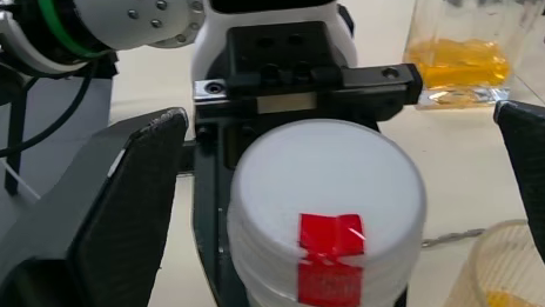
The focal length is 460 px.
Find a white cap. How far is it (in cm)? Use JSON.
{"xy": [317, 167], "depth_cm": 8.8}
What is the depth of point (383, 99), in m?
0.147
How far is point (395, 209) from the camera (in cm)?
8.1
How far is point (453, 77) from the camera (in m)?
0.409
